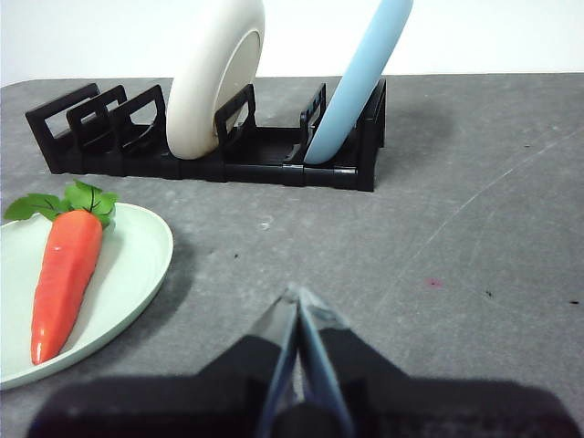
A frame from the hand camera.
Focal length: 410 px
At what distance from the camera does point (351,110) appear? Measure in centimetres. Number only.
35.2
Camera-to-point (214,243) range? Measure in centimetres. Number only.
36.5
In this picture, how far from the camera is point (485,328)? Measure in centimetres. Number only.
26.3
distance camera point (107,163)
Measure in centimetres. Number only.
48.6
